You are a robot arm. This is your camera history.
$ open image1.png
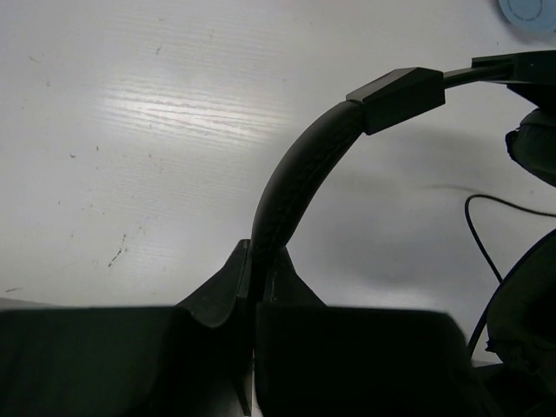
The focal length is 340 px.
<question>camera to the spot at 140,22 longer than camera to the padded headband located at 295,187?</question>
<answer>yep</answer>
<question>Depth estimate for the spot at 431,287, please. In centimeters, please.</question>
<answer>36.3 cm</answer>
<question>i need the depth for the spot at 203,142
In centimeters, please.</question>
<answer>32.9 cm</answer>
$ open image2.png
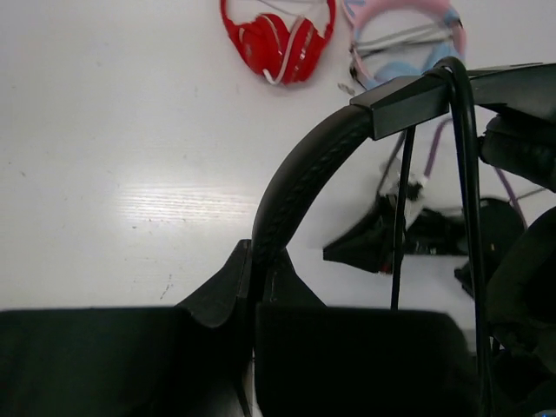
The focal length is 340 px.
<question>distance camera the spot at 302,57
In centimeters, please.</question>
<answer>47.3 cm</answer>
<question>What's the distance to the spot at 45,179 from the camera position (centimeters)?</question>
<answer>50.8 cm</answer>
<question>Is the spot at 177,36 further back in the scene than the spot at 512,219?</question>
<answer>yep</answer>
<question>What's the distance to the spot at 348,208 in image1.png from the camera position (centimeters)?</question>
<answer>34.4 cm</answer>
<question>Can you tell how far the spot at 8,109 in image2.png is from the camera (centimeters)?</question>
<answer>50.8 cm</answer>
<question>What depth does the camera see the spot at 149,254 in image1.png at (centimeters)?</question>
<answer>35.1 cm</answer>
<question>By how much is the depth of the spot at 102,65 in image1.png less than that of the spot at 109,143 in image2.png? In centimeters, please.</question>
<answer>20.4 cm</answer>
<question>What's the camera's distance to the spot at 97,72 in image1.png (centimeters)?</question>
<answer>31.4 cm</answer>
